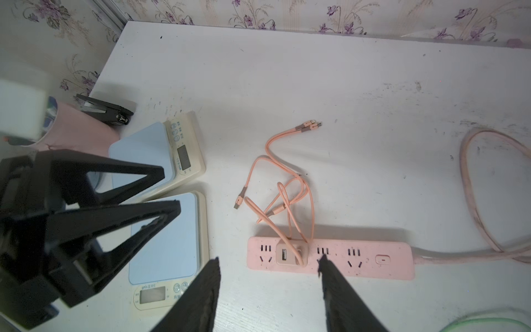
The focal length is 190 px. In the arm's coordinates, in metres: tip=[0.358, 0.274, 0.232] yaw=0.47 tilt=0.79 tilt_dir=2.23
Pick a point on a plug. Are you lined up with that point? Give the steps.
Plug: at (286, 258)
Where the gripper would land if it went straight down: (291, 244)
Error right in the picture ≈ -0.009 m
Error up in the picture ≈ -0.019 m
Picture right, in the arm's axes = (cos(yaw), sin(yaw)) = (cos(0.47), sin(0.47)) = (0.892, 0.453)
Picture up, in the arm's axes = (-sin(yaw), cos(yaw)) = (-0.453, 0.892)
Move = error right · picture right + error up · picture up = -0.009 · (0.892, 0.453) + (-0.019) · (-0.453, 0.892) = (0.001, -0.021) m
Target = tip + move = (0.358, 0.274) + (0.001, -0.021) = (0.359, 0.253) m
Length of the move = √(0.001² + (-0.021)²) = 0.021 m
Lined up (within 0.02 m)? 0.021 ≥ 0.02, so no
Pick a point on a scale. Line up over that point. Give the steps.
Scale: at (164, 145)
Where the gripper would land if it went straight down: (291, 244)
Error right in the picture ≈ -0.238 m
Error up in the picture ≈ 0.159 m
Picture right, in the arm's axes = (cos(yaw), sin(yaw)) = (cos(0.47), sin(0.47)) = (0.892, 0.453)
Picture up, in the arm's axes = (-sin(yaw), cos(yaw)) = (-0.453, 0.892)
Move = error right · picture right + error up · picture up = -0.238 · (0.892, 0.453) + 0.159 · (-0.453, 0.892) = (-0.284, 0.034) m
Target = tip + move = (0.358, 0.274) + (-0.284, 0.034) = (0.074, 0.308) m
Length of the move = √((-0.284)² + 0.034²) = 0.286 m
Lined up before moving (within 0.02 m)? 0.286 ≥ 0.02, so no
